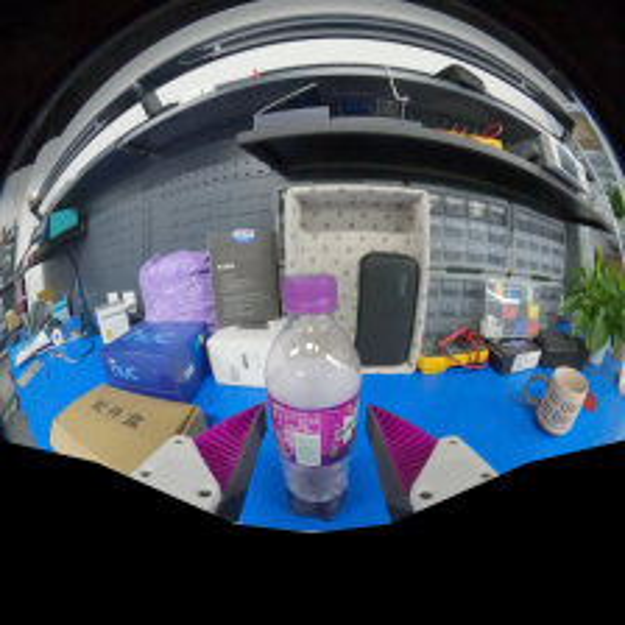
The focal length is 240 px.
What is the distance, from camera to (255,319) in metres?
0.492

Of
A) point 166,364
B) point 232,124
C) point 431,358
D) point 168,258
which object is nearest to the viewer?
point 166,364

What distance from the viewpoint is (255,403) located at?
38.5 centimetres

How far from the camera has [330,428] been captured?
0.430 ft

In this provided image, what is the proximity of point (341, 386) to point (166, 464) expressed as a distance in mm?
98

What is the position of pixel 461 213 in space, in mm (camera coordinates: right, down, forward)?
(323, -213, 426)

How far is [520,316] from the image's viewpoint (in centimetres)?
41.3

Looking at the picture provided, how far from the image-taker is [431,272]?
476 mm

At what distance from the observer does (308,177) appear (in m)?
0.604

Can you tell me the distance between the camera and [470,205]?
41.4 centimetres

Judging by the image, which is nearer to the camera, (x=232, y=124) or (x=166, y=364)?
(x=166, y=364)

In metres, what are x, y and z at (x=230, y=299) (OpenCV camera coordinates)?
(-0.165, -0.023, 0.467)

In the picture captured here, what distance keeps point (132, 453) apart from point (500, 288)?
69.6 cm

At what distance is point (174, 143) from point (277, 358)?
90.4cm

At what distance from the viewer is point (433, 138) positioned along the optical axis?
278mm

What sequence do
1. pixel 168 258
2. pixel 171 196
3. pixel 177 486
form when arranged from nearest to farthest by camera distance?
pixel 177 486 → pixel 168 258 → pixel 171 196

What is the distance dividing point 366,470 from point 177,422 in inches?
9.47

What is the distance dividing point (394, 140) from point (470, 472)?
1.452 ft

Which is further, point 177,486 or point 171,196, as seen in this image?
point 171,196

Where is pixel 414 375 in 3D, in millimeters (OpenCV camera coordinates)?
(200, 125, 442)

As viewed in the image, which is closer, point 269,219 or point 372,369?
point 372,369

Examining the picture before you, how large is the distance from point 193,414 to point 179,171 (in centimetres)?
75.4

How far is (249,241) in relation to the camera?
0.451 metres
